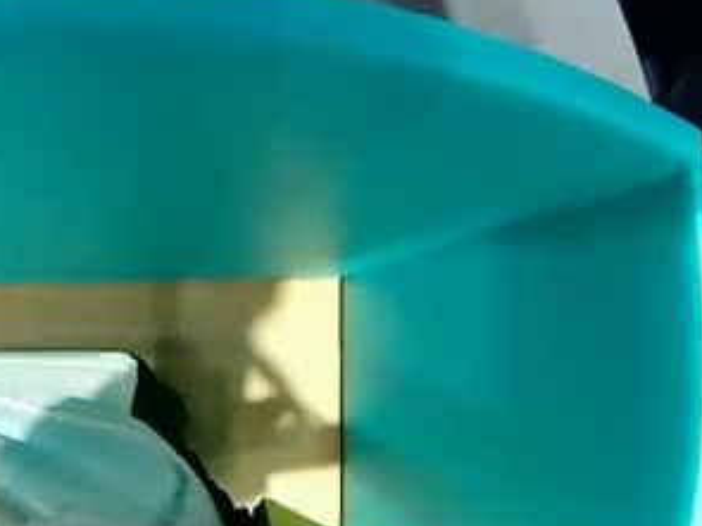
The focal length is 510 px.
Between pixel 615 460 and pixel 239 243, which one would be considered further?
pixel 239 243

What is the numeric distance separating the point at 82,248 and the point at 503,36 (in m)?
0.245

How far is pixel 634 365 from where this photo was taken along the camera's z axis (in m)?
0.072

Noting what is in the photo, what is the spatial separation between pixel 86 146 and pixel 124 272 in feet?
0.299

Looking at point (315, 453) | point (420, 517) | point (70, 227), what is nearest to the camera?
point (70, 227)

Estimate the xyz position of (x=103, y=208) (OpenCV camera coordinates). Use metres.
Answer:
(-0.038, -0.009, 0.071)

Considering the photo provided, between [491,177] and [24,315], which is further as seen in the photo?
[24,315]

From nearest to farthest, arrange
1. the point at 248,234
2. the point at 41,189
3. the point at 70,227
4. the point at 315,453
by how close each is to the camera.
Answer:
the point at 41,189
the point at 70,227
the point at 248,234
the point at 315,453

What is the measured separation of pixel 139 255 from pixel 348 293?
83 millimetres

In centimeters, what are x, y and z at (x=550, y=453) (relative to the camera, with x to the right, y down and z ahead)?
(4.0, 3.4, 8.7)

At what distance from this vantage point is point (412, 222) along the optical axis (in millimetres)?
98

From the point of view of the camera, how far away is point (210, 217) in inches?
3.33

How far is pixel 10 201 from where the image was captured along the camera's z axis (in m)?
0.061

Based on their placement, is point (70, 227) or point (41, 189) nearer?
point (41, 189)

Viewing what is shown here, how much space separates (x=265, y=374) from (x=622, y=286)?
12.3 cm

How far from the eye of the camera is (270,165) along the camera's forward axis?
6.2 cm

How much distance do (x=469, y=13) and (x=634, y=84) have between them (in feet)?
0.514

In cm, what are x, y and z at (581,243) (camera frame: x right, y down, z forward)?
(4.2, -0.4, 8.5)

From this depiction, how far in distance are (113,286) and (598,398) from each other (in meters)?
0.140

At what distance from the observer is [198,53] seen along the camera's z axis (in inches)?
1.41

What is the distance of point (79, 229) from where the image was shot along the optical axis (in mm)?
81

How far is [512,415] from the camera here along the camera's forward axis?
99 millimetres

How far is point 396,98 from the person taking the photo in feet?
0.155
